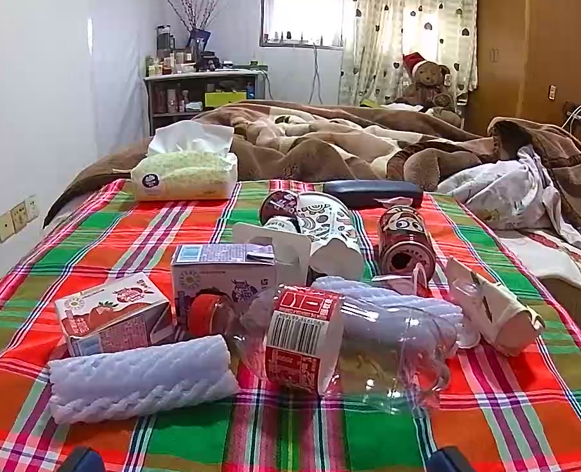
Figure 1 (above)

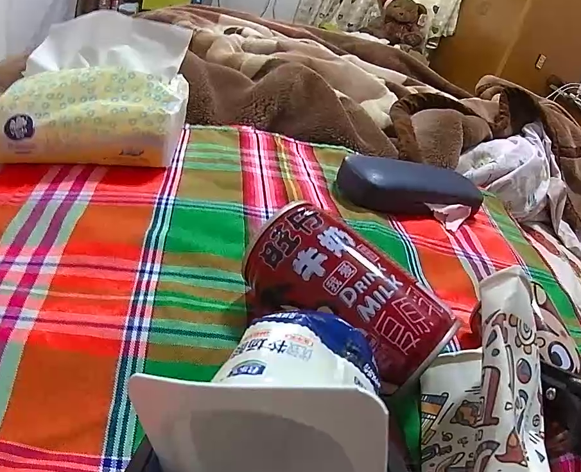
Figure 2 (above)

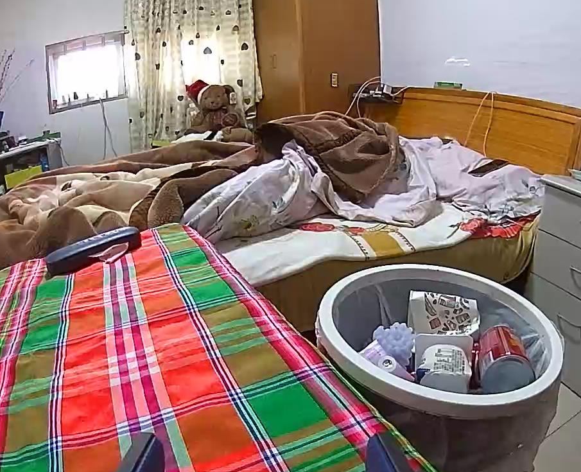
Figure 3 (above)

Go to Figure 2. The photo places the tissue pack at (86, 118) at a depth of 23 centimeters.
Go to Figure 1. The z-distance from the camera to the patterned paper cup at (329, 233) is 31 centimeters.
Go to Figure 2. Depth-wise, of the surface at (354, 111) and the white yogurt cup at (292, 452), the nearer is the white yogurt cup at (292, 452).
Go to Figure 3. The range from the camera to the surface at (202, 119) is 274 centimeters.
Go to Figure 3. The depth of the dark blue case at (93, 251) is 51 centimeters.
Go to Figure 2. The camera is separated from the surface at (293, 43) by 79 centimeters.
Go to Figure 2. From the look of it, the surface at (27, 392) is 11 centimeters from the camera.
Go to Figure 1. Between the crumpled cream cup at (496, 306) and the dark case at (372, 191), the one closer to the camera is the crumpled cream cup.
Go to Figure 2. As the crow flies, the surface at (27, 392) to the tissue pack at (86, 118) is 18 centimeters.
